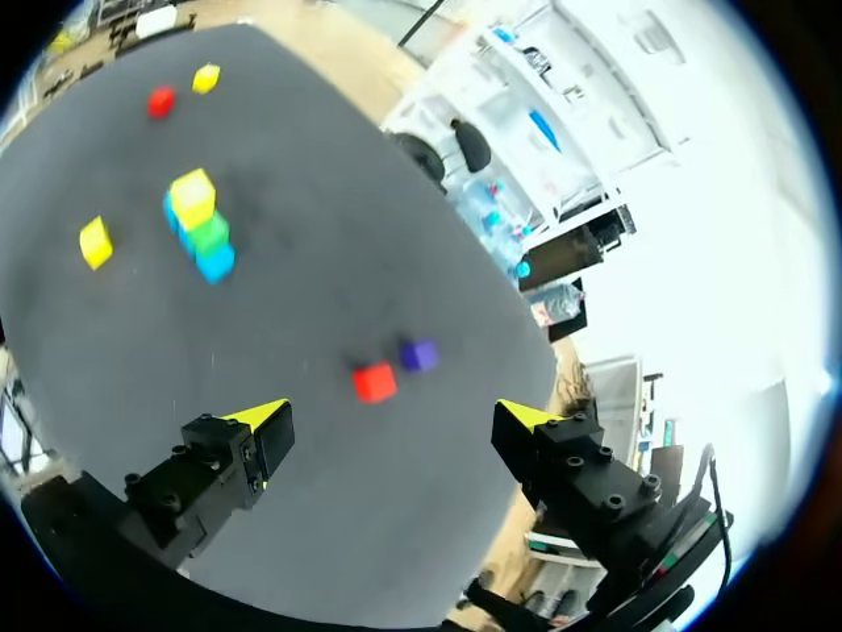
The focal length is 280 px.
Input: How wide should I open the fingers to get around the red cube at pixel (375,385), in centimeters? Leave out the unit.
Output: 4.1
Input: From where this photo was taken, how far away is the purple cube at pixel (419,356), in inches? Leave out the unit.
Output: 12.6
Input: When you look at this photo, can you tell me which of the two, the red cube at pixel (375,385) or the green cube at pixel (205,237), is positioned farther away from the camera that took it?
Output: red cube
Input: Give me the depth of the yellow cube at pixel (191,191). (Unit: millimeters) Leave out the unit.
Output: 162
